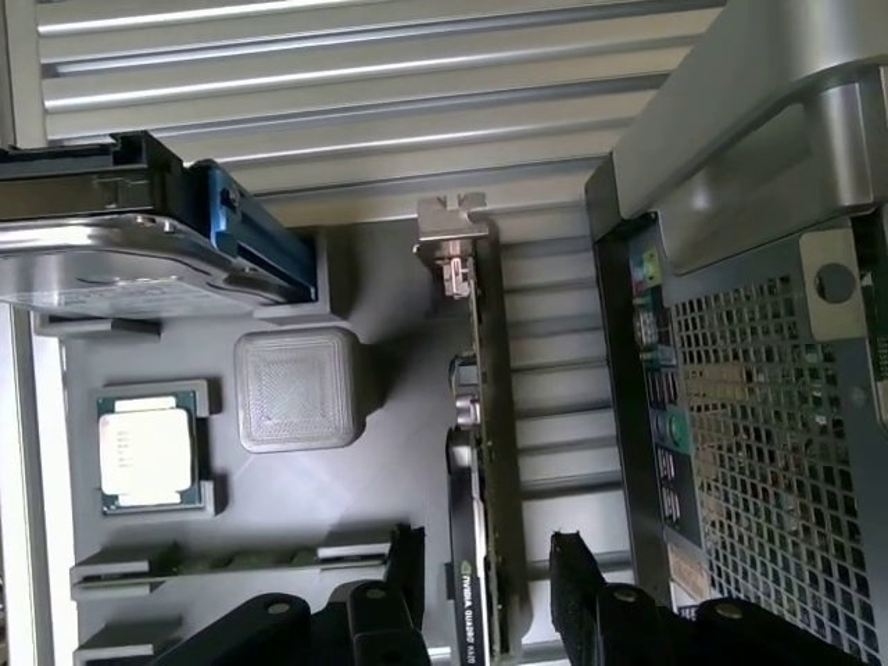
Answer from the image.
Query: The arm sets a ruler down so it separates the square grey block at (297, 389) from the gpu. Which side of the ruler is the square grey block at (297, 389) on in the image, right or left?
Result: left
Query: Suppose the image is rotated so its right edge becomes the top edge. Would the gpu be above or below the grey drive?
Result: above
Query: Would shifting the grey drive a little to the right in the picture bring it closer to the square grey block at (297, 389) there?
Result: yes
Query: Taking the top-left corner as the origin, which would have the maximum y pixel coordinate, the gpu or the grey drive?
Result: the gpu
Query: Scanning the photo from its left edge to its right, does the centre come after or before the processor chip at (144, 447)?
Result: after
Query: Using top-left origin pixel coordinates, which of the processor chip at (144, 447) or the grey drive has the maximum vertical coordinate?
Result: the processor chip
